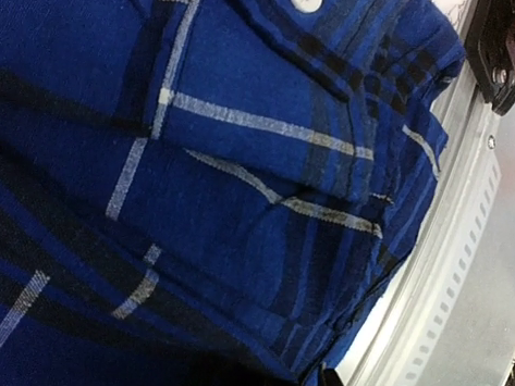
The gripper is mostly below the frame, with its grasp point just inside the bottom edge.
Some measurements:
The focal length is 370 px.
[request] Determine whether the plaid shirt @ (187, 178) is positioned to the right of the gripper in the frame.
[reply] No
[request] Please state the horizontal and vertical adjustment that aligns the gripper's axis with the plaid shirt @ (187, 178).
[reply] 2.5 cm left; 5.6 cm up
